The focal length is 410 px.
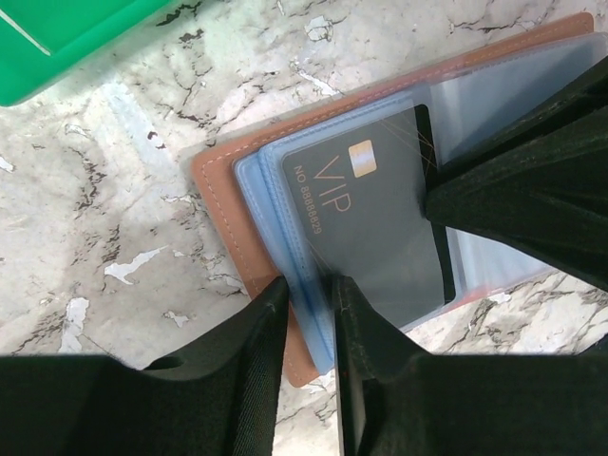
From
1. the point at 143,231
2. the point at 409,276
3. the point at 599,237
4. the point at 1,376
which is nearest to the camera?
the point at 1,376

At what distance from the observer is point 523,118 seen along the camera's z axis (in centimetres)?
12.7

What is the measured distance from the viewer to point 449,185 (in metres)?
0.137

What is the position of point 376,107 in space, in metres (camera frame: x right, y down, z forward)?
(0.025, -0.040, 0.137)

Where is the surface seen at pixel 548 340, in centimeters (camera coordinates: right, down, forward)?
(13.4, 6.2, 21.4)

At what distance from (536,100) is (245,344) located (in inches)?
5.38

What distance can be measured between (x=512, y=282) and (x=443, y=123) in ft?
0.275

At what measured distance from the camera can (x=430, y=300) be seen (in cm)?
16.9

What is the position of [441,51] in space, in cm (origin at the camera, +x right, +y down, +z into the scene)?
(4.8, -6.2, 14.2)

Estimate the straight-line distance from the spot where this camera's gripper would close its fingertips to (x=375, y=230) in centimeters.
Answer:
3.1

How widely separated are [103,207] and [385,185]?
9.3 centimetres

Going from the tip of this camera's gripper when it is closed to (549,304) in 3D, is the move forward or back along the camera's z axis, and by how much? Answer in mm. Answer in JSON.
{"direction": "forward", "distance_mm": 55}

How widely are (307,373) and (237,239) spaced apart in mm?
67

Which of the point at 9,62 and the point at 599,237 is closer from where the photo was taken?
the point at 9,62

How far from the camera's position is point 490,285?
0.177m

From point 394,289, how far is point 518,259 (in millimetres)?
61

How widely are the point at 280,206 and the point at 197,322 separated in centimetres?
5.4

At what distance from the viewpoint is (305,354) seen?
0.166 meters

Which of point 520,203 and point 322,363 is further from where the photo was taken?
point 322,363

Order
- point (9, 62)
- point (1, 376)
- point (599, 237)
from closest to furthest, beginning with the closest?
point (1, 376) → point (9, 62) → point (599, 237)

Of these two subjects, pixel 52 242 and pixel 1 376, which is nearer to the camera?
pixel 1 376

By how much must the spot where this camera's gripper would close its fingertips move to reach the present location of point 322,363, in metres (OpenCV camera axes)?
(0.005, 0.034, 0.015)

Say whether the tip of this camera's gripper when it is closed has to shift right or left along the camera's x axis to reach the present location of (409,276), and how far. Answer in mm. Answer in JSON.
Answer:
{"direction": "right", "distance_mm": 40}

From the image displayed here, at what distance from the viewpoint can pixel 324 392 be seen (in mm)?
182

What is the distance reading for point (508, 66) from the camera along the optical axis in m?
0.141

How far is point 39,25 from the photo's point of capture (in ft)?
0.264

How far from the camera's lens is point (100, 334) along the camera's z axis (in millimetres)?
145
